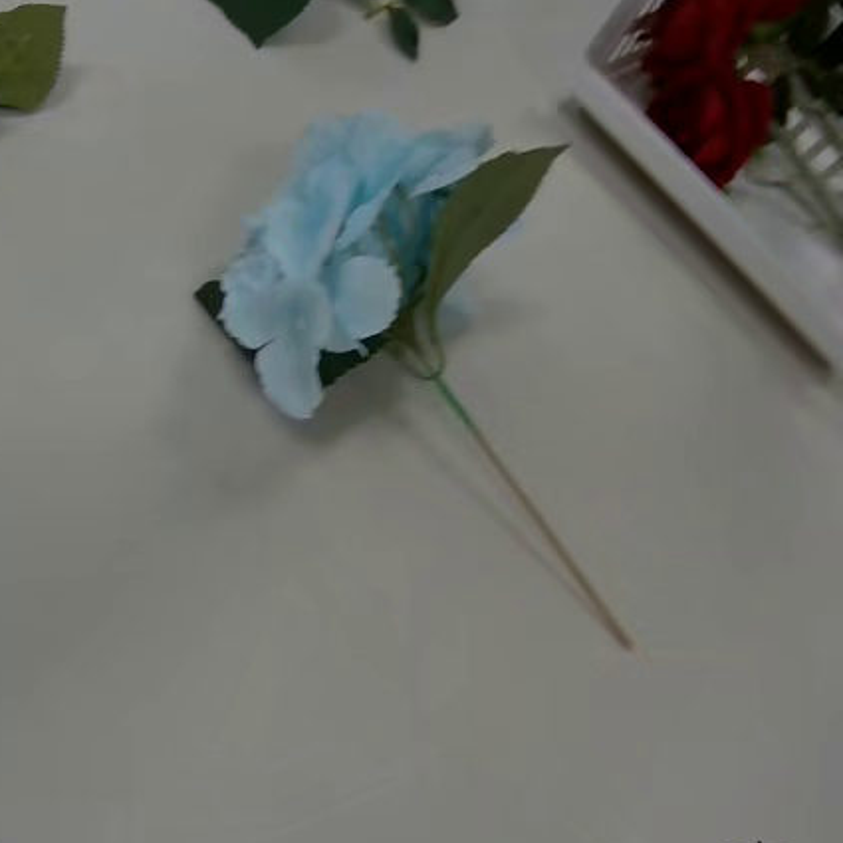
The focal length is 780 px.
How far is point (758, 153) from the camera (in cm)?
70.2
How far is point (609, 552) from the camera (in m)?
0.41
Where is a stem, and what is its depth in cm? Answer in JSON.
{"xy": [441, 383], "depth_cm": 40.7}
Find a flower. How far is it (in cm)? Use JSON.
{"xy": [356, 221], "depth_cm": 30.5}
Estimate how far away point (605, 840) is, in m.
0.33
